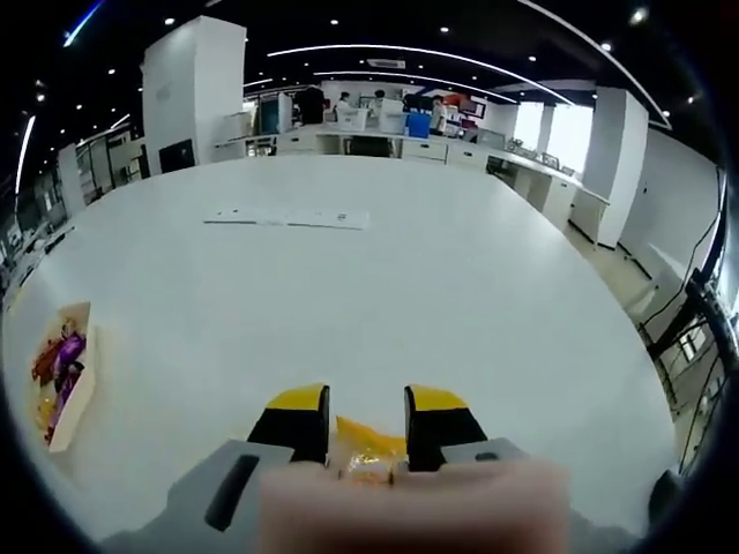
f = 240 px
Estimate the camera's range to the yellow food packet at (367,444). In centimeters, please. Approximately 10.6 cm.
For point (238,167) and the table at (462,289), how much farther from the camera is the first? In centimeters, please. 46.0 cm more distance.
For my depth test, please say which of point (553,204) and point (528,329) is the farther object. Point (553,204), I'd say.
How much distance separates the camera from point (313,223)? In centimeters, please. Maybe 34.9 cm.
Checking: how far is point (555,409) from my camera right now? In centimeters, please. It's 13.2 cm away.
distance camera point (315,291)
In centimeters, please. Its depth is about 23.4 cm.
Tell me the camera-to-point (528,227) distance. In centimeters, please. Depth: 40.7 cm.
